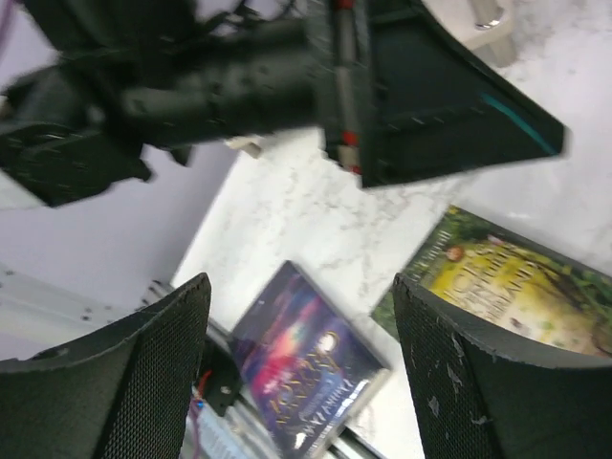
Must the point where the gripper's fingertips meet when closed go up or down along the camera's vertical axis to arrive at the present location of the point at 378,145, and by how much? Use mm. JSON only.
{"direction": "up", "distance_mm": 54}

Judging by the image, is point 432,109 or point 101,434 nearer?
point 101,434

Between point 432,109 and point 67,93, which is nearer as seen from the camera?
point 432,109

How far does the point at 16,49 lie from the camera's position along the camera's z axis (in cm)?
60.5

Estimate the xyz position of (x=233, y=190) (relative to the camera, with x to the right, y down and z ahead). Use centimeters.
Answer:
(-14.2, -8.1, 75.6)

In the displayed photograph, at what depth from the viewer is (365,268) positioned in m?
0.458

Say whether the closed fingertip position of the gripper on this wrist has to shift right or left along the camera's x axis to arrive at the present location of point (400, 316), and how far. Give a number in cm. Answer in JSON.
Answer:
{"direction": "right", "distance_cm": 3.7}

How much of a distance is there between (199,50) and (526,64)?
409 mm

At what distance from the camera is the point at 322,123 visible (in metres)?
0.160

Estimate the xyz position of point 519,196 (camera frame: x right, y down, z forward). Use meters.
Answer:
(0.215, -0.034, 0.370)

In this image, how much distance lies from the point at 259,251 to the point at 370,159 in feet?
1.575

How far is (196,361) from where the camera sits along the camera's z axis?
0.131m

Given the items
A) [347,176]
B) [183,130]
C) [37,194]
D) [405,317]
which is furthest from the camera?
[347,176]

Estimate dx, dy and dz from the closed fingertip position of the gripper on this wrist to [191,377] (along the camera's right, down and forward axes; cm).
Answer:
(-3.6, 2.9, -2.4)

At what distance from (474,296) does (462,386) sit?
287mm

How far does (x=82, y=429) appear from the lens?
0.065m

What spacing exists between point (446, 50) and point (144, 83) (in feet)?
0.450

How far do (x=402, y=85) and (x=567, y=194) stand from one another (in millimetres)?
282

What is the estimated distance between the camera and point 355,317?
17.20 inches

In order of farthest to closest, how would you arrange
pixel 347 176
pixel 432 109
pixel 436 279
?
pixel 347 176, pixel 436 279, pixel 432 109

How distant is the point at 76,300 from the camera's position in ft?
1.373

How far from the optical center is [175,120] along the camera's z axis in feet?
0.637

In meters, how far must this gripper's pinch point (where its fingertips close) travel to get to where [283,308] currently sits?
0.353

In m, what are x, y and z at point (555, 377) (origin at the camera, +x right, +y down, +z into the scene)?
(0.036, 0.021, 0.053)

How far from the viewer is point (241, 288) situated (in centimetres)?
60.4
